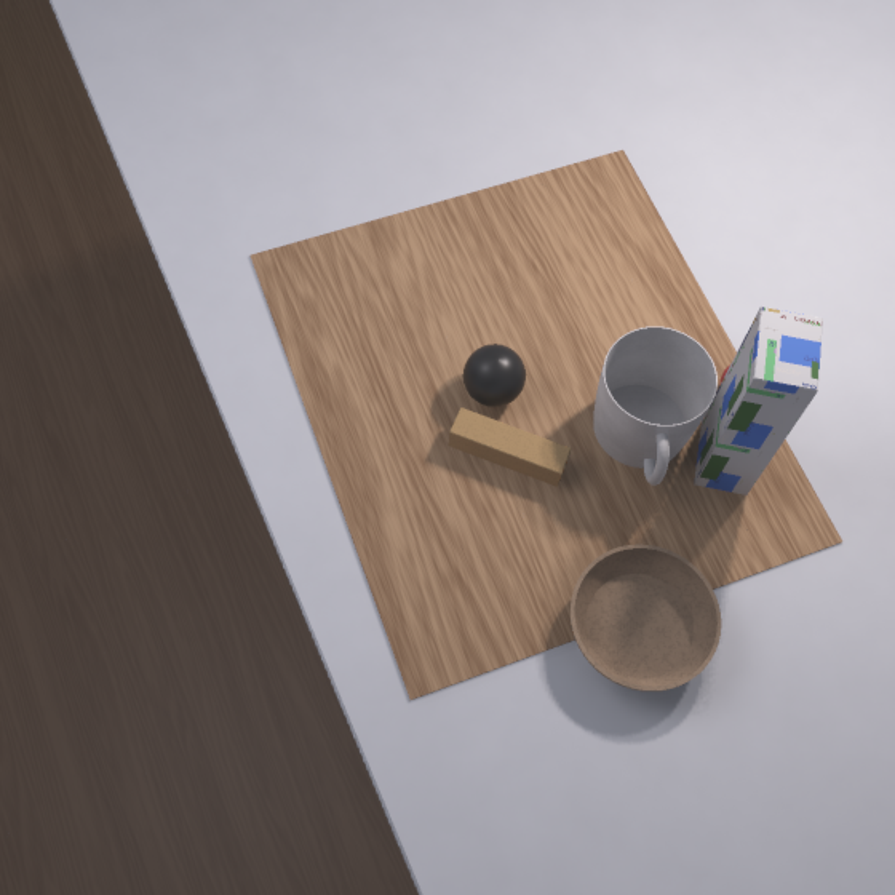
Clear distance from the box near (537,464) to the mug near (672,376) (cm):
3 cm
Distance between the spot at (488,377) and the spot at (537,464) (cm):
9 cm
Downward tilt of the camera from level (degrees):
64°
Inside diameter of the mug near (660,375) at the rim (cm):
9 cm
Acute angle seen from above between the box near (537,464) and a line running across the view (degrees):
22°
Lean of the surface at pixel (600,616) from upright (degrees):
90°
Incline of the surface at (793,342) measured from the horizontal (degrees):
0°
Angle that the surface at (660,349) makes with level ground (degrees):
88°
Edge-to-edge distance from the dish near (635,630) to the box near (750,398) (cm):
8 cm
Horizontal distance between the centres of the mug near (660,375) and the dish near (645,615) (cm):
19 cm
